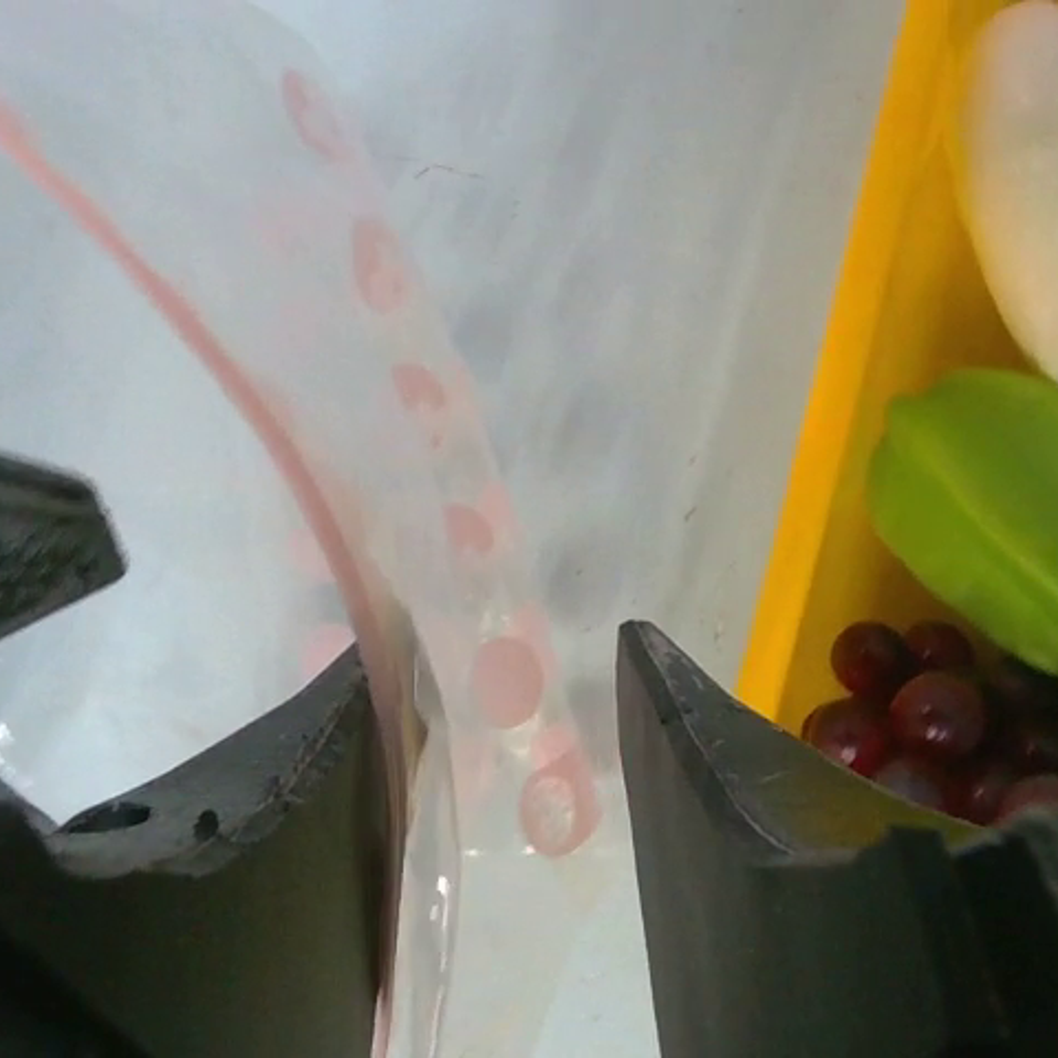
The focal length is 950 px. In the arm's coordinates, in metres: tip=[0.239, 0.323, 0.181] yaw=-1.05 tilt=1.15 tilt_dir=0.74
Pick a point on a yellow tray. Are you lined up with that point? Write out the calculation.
Yellow tray: pixel (854, 397)
Where the gripper would land if it went straight down: (746, 688)
Offset right in the image ≈ 0.044 m
Offset up in the image ≈ 0.067 m
Image right, in the arm's axes = (cos(yaw), sin(yaw)) = (cos(-1.05), sin(-1.05)) = (0.498, -0.867)
Image up, in the arm's axes = (-sin(yaw), cos(yaw)) = (0.867, 0.498)
Move = offset right × image right + offset up × image up = 0.044 × (0.498, -0.867) + 0.067 × (0.867, 0.498) = (0.080, -0.005) m
New position = tip + move = (0.239, 0.323) + (0.080, -0.005) = (0.319, 0.318) m
Length of the move = √(0.080² + (-0.005)²) = 0.080 m
Lined up (within 0.02 m)? 0.080 ≥ 0.02, so no
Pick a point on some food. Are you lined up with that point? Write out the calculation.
Food: pixel (1048, 525)
Where the gripper would land if it went straight down: (746, 688)
Offset right in the image ≈ 0.083 m
Offset up in the image ≈ 0.033 m
Image right, in the arm's axes = (cos(yaw), sin(yaw)) = (cos(-1.05), sin(-1.05)) = (0.498, -0.867)
Image up, in the arm's axes = (-sin(yaw), cos(yaw)) = (0.867, 0.498)
Move = offset right × image right + offset up × image up = 0.083 × (0.498, -0.867) + 0.033 × (0.867, 0.498) = (0.070, -0.056) m
New position = tip + move = (0.239, 0.323) + (0.070, -0.056) = (0.309, 0.267) m
Length of the move = √(0.070² + (-0.056)²) = 0.090 m
Lined up (within 0.02 m)? 0.090 ≥ 0.02, so no
